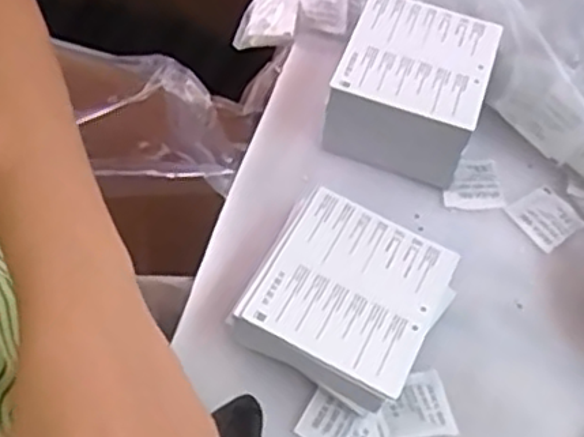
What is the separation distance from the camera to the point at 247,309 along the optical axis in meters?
0.423

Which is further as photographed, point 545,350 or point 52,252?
point 545,350

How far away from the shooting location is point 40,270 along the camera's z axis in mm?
320

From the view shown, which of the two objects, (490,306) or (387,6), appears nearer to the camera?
(490,306)

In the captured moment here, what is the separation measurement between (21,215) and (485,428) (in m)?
0.271

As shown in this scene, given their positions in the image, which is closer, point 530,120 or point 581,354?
point 581,354

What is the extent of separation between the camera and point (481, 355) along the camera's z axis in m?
0.471

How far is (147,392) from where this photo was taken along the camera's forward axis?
0.305 m

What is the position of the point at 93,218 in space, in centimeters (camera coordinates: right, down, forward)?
(-8.4, 0.0, 33.4)

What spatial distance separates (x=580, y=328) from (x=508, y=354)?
50 millimetres

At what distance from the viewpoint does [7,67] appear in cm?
36.4

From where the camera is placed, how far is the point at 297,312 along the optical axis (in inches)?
16.88

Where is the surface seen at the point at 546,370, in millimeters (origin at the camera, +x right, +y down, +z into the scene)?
(146, 88, 469)

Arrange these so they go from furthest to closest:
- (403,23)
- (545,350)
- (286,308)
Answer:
1. (403,23)
2. (545,350)
3. (286,308)

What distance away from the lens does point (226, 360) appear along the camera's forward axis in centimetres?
44.5

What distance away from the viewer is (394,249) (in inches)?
18.08

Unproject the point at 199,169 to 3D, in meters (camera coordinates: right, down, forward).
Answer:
(-0.088, -0.047, 0.755)

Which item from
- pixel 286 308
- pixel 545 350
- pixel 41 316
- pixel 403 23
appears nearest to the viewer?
pixel 41 316

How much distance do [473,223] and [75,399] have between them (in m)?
0.305

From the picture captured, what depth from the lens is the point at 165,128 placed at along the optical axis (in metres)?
0.778

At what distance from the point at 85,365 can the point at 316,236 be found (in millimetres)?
187

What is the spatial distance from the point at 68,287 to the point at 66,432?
0.180ft

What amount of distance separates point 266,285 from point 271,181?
0.102 metres
